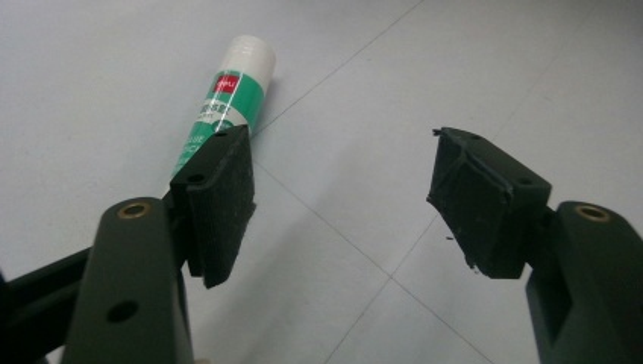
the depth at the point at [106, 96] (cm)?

17.2 centimetres

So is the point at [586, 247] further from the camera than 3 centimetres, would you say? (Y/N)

Y

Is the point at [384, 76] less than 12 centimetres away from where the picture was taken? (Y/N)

N

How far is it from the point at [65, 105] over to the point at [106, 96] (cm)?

2.0 centimetres

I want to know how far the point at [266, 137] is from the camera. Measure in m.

0.166 metres

